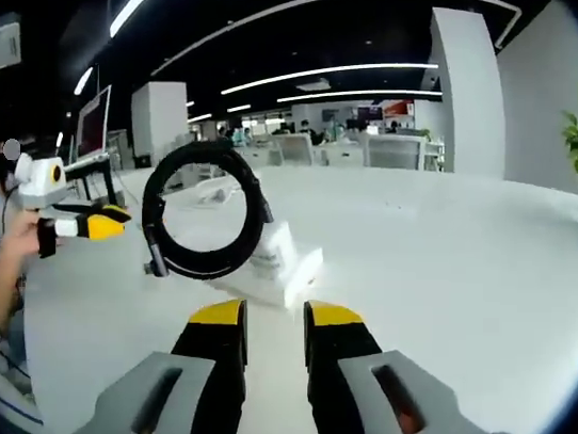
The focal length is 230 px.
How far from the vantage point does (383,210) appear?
1.555 ft

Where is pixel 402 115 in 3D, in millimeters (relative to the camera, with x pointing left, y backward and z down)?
(-2710, -4460, -2333)

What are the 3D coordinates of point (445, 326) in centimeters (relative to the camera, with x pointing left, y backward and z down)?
(-15.0, -15.9, 10.6)

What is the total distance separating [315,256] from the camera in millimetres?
263

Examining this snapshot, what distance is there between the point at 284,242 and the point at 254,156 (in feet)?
9.531

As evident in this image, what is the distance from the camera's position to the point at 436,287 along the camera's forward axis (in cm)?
21.7

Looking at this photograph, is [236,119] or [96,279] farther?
[236,119]

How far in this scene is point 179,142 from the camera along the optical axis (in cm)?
405.7

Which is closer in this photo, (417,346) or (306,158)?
(417,346)

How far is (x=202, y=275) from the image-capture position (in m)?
0.156

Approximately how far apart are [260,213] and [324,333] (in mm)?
113

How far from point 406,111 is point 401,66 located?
1.252 metres

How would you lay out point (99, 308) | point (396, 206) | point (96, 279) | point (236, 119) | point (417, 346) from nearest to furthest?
point (417, 346) < point (99, 308) < point (96, 279) < point (396, 206) < point (236, 119)

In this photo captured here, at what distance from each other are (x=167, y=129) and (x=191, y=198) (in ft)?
15.361

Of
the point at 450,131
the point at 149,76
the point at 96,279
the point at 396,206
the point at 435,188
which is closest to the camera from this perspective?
the point at 96,279

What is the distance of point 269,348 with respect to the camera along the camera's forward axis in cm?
16.5

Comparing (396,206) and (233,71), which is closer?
(396,206)

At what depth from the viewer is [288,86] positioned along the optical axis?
184.27 inches

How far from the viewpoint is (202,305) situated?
0.702 ft

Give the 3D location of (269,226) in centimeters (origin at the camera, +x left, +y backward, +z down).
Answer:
(1.7, -19.5, 0.8)

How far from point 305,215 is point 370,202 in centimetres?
18.4

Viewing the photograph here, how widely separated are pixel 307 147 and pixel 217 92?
3.801 m

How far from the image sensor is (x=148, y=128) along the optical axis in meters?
3.979
